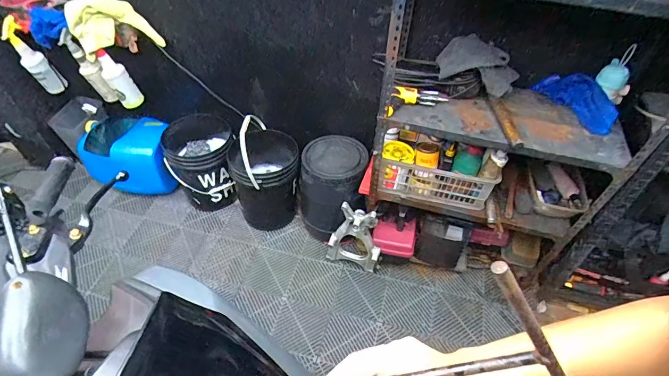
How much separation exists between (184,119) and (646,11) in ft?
5.28

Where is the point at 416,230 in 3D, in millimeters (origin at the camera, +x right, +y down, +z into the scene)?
(332, 174, 1510)

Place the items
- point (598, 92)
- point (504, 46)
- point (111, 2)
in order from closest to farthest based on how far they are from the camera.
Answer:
1. point (504, 46)
2. point (598, 92)
3. point (111, 2)

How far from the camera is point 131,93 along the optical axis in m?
1.45

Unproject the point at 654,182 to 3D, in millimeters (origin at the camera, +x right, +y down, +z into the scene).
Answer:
(860, -14, 999)

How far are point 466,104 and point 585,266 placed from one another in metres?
0.80

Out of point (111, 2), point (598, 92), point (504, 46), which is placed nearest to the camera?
point (504, 46)

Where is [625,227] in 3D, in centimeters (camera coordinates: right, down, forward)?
(89.1, 12.1, 113.9)

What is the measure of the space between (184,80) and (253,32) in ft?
1.29

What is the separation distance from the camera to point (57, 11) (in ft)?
4.55

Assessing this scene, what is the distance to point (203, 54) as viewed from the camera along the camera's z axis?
57.35 inches

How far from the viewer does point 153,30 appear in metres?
1.40

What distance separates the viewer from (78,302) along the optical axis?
1.470ft

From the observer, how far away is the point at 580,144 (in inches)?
40.09

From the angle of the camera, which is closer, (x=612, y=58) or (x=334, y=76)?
(x=612, y=58)

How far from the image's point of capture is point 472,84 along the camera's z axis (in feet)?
3.57

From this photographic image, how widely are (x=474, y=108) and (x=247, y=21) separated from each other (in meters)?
0.85

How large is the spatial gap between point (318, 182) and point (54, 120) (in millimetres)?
1290

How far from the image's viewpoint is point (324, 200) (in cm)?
148.1

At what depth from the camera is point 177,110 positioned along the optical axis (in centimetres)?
165.0

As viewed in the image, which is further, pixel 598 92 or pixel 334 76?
pixel 334 76

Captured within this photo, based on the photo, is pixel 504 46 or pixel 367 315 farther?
pixel 367 315

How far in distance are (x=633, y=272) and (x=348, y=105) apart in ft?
3.94
